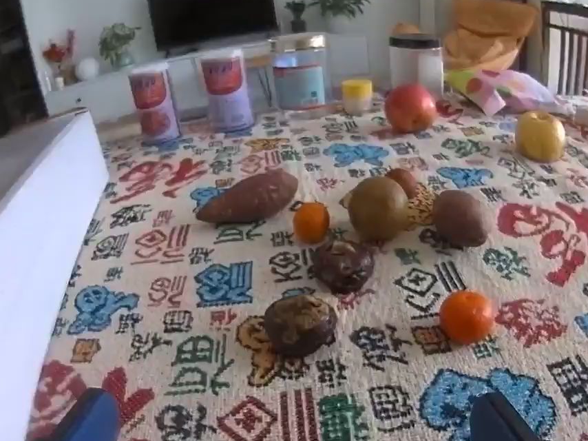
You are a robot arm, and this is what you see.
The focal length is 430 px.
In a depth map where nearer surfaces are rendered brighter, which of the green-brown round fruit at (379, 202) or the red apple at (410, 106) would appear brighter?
the green-brown round fruit
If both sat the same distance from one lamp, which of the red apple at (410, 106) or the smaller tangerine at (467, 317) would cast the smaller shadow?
the smaller tangerine
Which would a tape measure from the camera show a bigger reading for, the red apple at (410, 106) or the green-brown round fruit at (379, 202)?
the red apple
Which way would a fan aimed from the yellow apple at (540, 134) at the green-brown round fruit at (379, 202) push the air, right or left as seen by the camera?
left
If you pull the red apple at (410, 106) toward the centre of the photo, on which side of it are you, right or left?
left
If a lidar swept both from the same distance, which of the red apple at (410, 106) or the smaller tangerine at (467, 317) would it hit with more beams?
the red apple
